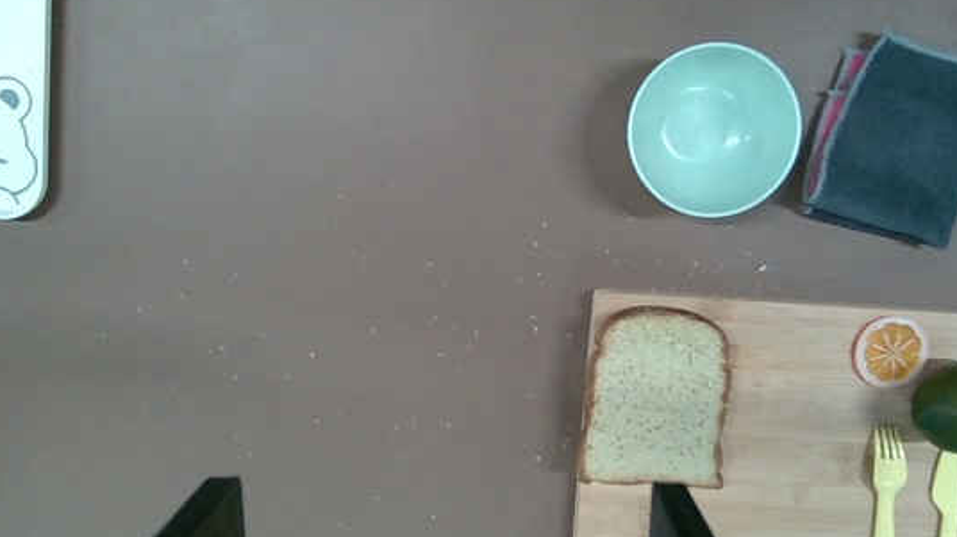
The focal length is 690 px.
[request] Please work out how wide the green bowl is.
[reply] That'd be about 11.8 centimeters.
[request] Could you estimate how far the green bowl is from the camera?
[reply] Close to 51.0 centimeters.
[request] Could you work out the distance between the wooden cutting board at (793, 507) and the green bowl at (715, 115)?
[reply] About 32.2 centimeters, straight-line.
